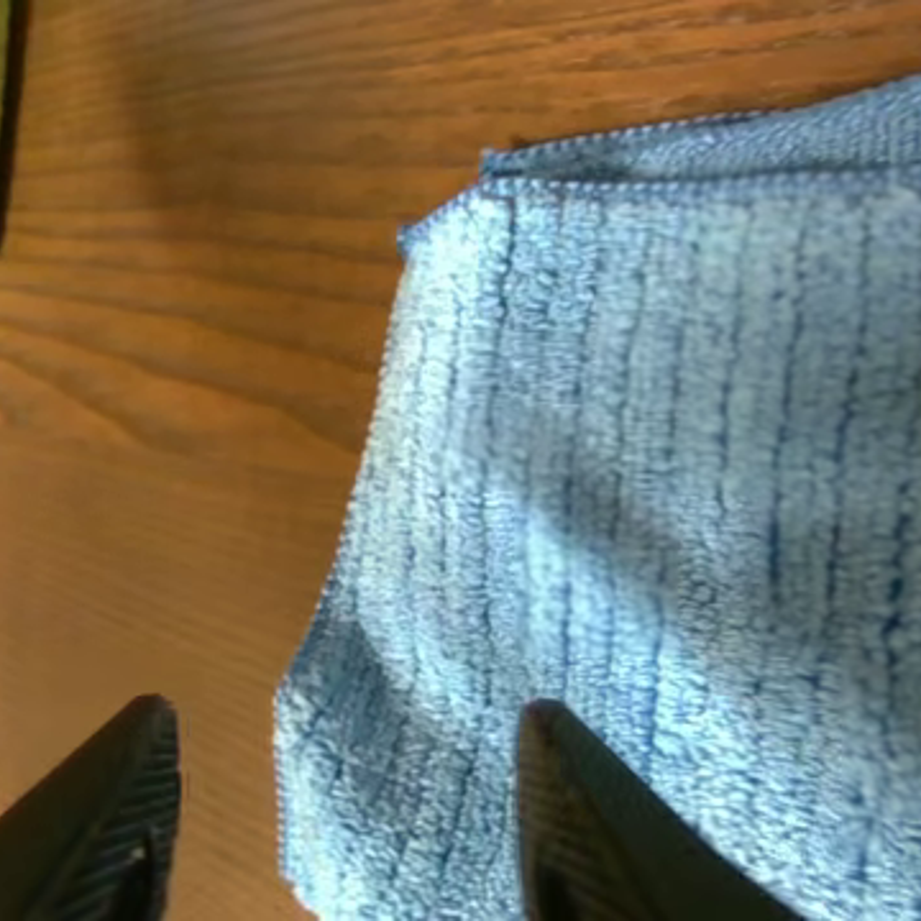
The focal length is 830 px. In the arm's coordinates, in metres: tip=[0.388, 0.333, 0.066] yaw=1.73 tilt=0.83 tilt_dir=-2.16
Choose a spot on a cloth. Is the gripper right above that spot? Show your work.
Cloth: pixel (812, 461)
Spot straight below the gripper: (567, 687)
Gap right in the image ≈ 0.039 m
Gap up in the image ≈ 0.037 m
Image right, in the arm's axes = (cos(yaw), sin(yaw)) = (cos(1.73), sin(1.73)) = (-0.159, 0.987)
Image up, in the arm's axes = (-sin(yaw), cos(yaw)) = (-0.987, -0.159)
Move = gap right × image right + gap up × image up = 0.039 × (-0.159, 0.987) + 0.037 × (-0.987, -0.159) = (-0.043, 0.033) m
New position = tip + move = (0.388, 0.333) + (-0.043, 0.033) = (0.345, 0.366) m
Distance to move = √((-0.043)² + 0.033²) = 0.054 m
Lined up (within 0.02 m)? 0.054 ≥ 0.02, so no
